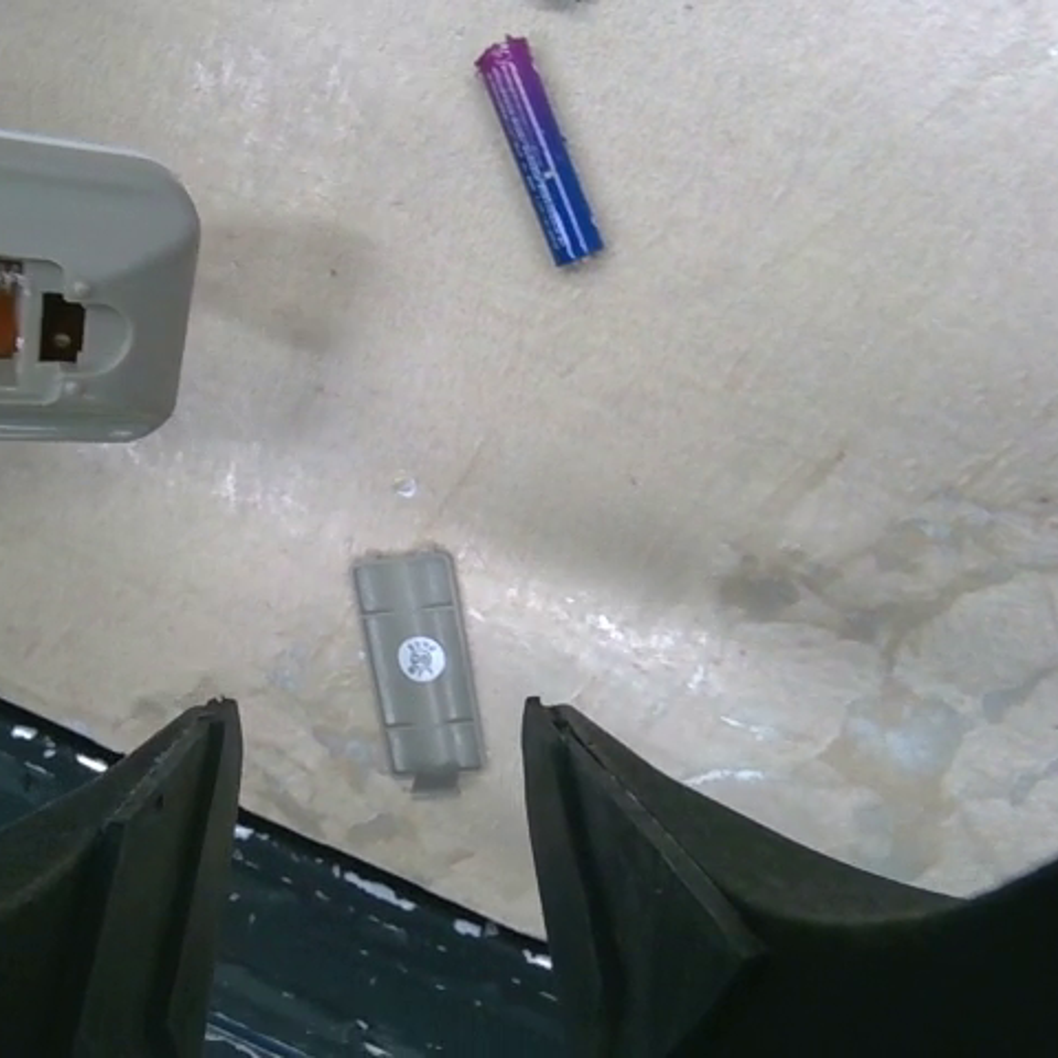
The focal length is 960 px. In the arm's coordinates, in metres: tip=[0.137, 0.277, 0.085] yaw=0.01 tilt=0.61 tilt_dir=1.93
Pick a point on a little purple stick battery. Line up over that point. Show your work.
Little purple stick battery: at (503, 65)
Going straight down, the gripper lands at: (460, 581)
Gap right in the image ≈ 0.008 m
Gap up in the image ≈ 0.106 m
Image right, in the arm's axes = (cos(yaw), sin(yaw)) = (cos(0.01), sin(0.01)) = (1.000, 0.010)
Image up, in the arm's axes = (-sin(yaw), cos(yaw)) = (-0.010, 1.000)
Move = gap right × image right + gap up × image up = 0.008 × (1.000, 0.010) + 0.106 × (-0.010, 1.000) = (0.007, 0.106) m
Target = tip + move = (0.137, 0.277) + (0.007, 0.106) = (0.144, 0.383) m
Length of the move = √(0.007² + 0.106²) = 0.106 m
Lined up before moving (within 0.02 m)? 0.106 ≥ 0.02, so no
